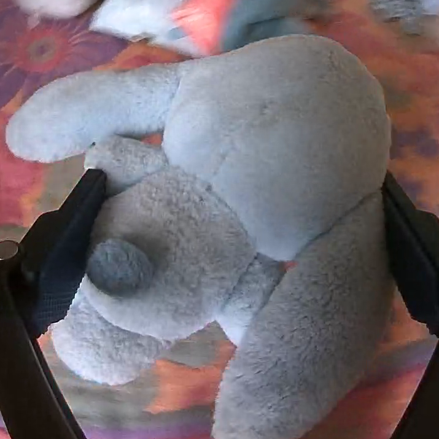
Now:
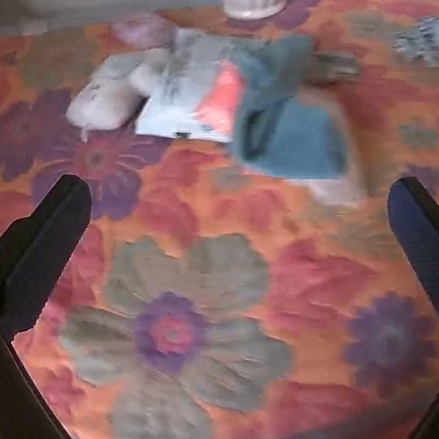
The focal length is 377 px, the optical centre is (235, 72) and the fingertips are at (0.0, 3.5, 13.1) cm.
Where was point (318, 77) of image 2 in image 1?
[300, 10]
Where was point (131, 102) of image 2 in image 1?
out of view
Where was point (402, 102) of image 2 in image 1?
[376, 57]
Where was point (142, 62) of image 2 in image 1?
out of view
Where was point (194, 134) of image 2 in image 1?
[158, 39]
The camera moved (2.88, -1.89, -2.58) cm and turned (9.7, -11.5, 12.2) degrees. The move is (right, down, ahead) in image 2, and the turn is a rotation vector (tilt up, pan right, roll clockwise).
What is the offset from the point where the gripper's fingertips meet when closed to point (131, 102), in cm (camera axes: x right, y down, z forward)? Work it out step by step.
Same point in image 1: out of view, so can't triangulate
Depth ≈ 26.9 cm
Right of the camera ≈ -7.6 cm
Down from the camera ≈ 2.2 cm
Offset = (right, down, depth) − fingertips = (-7.6, 2.2, 26.9) − (0.0, 3.5, 13.1) = (-7.6, -1.3, 13.8) cm
Would the fingertips close on that exact spot? no
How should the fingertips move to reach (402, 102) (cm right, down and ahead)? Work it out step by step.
Same point in image 1: (376, 57)
Lens distortion: too large to triangulate
Depth ≈ 27.2 cm
Right of the camera ≈ 13.0 cm
Down from the camera ≈ 2.4 cm
Offset = (right, down, depth) − fingertips = (13.0, 2.4, 27.2) − (0.0, 3.5, 13.1) = (13.0, -1.1, 14.1) cm
Would the fingertips close on that exact spot? no
